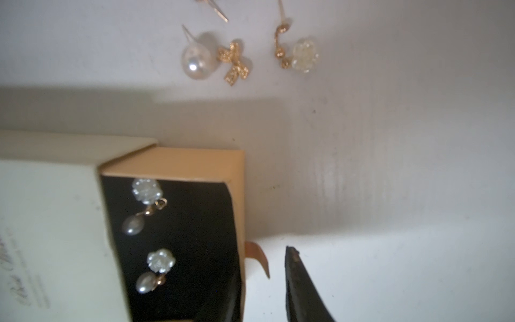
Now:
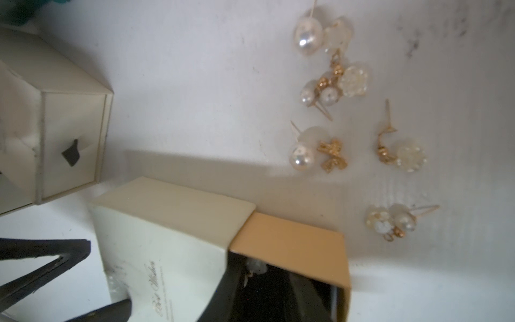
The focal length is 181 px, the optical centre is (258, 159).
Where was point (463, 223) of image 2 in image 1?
[354, 121]
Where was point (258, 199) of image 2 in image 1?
[161, 133]
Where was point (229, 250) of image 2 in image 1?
[102, 173]
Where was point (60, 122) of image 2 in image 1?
out of view
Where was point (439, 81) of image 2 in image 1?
out of view
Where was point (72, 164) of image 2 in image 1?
out of view
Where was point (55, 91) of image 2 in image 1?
out of view
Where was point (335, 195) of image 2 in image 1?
[243, 112]
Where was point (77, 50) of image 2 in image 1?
out of view
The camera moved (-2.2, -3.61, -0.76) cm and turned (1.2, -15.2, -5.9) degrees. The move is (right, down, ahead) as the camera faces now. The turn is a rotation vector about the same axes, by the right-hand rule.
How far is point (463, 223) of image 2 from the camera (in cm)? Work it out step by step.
Match in image 1: (354, 121)
Lens distortion: small
Corrected for the turn = (354, 121) rotated by (-1.2, 15.2, 5.9) degrees = (431, 132)
Disparity in y = 132 - 223 = -91 px
Pixels from centre = 132 - 159 = -27 px
Depth = (focal length × move down - pixels from centre × move ahead) / disparity = (181 × (-3.61) - (-27) × (-0.76)) / (-91) = (-653.41 - 20.52) / (-91) = -673.93 / (-91) = 7.4 cm
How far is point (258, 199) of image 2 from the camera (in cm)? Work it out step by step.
Match in image 1: (161, 133)
Lens distortion: small
Corrected for the turn = (161, 133) rotated by (-1.2, 15.2, 5.9) degrees = (219, 133)
Disparity in y = 133 - 199 = -66 px
Pixels from centre = 133 - 159 = -26 px
Depth = (focal length × move down - pixels from centre × move ahead) / disparity = (181 × (-3.61) - (-26) × (-0.76)) / (-66) = (-653.41 - 19.76) / (-66) = -673.17 / (-66) = 10.2 cm
